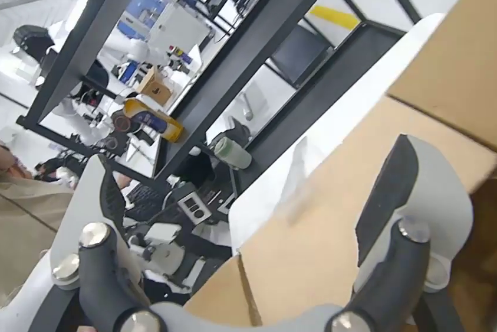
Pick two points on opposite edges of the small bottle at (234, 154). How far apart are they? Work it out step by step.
True span ≈ 14.4 cm
Opposite edges: (216, 143), (249, 164)
Apparent span = √((249 - 216)² + (164 - 143)²) = 39 px
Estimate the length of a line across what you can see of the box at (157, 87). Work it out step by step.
True span ≈ 20.5 cm
Opposite edges: (144, 77), (170, 97)
Apparent span = √((170 - 144)² + (97 - 77)²) = 33 px
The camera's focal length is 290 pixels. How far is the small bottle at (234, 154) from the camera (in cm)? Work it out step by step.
Depth = focal length × true span / apparent span = 290 × 14.4 / 39 = 107.1 cm
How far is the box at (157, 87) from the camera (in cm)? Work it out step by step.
Depth = focal length × true span / apparent span = 290 × 20.5 / 33 = 180.2 cm
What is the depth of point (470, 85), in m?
0.20
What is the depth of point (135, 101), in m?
0.81
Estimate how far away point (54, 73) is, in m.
0.59
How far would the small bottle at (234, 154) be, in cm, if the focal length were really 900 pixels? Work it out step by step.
Depth = focal length × true span / apparent span = 900 × 14.4 / 39 = 332.3 cm
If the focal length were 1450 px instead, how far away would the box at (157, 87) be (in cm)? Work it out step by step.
Depth = focal length × true span / apparent span = 1450 × 20.5 / 33 = 900.8 cm
